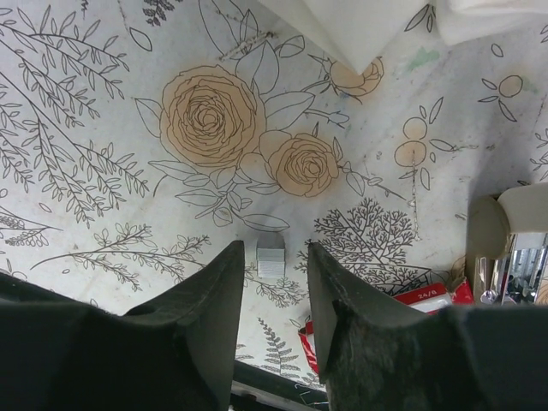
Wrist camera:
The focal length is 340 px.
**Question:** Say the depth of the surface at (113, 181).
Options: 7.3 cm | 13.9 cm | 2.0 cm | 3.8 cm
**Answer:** 13.9 cm

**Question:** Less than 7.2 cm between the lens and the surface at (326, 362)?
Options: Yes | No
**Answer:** No

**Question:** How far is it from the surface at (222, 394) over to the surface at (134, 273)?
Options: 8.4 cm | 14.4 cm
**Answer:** 8.4 cm

